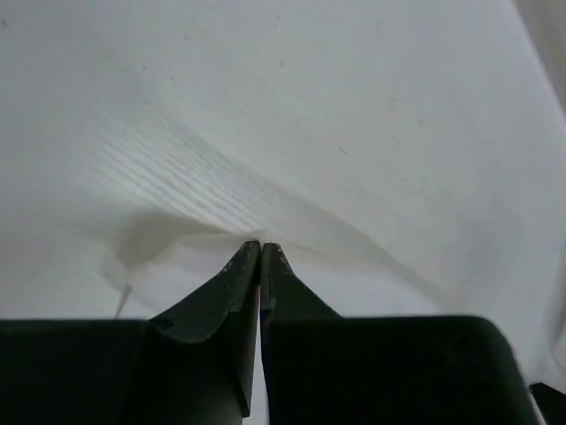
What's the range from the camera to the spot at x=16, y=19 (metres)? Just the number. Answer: 0.164
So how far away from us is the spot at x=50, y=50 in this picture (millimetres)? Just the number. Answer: 172
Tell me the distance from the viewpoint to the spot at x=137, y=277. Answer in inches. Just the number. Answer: 8.2
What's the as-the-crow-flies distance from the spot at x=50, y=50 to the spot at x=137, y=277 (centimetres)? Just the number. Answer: 11.7
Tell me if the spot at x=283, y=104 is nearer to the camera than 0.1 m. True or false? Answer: False.
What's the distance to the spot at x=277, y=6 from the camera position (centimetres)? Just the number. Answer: 24.3
